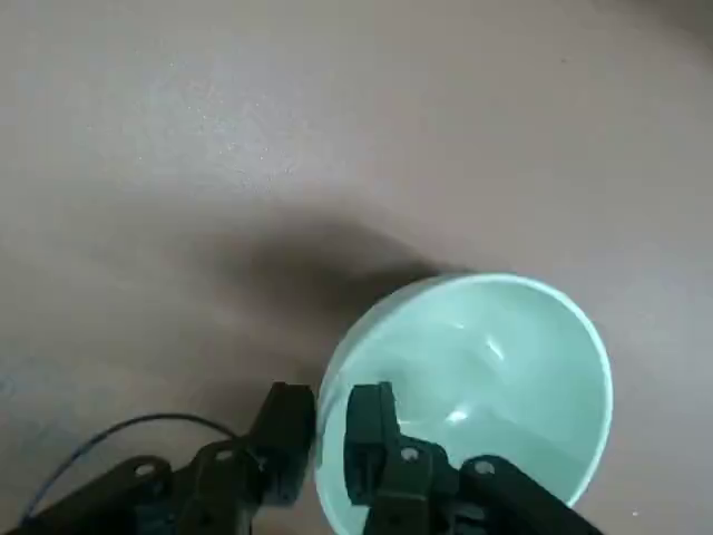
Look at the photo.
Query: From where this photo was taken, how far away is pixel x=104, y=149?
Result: Looks like 17.3 cm.
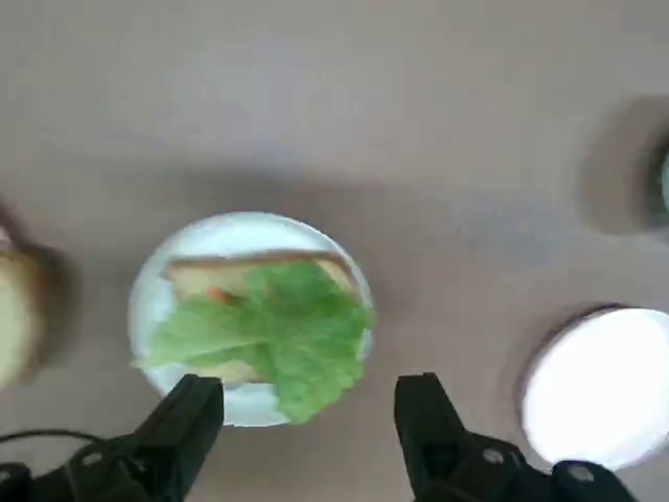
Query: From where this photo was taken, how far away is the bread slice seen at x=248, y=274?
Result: Looks like 29.6 cm.
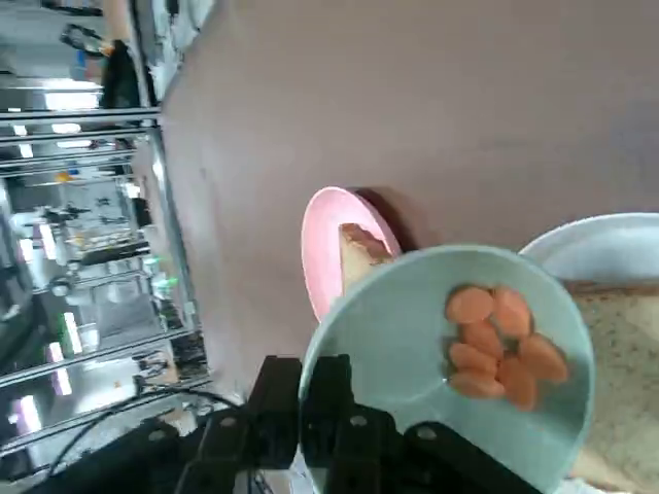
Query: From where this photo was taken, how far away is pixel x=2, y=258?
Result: Looks like 332.0 cm.
